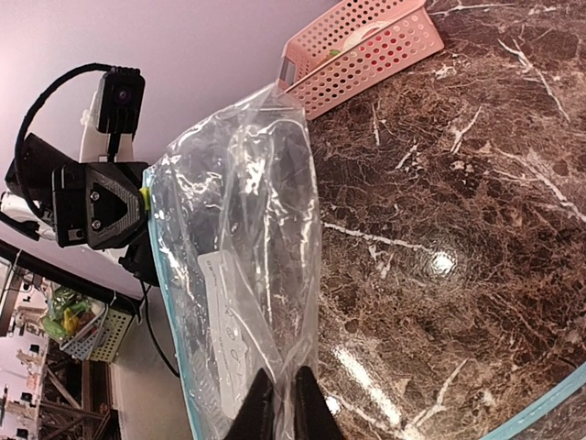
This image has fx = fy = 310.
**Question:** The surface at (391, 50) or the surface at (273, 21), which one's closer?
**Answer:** the surface at (391, 50)

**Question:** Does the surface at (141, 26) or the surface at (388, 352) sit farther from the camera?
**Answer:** the surface at (141, 26)

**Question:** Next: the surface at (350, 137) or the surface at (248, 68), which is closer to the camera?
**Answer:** the surface at (350, 137)

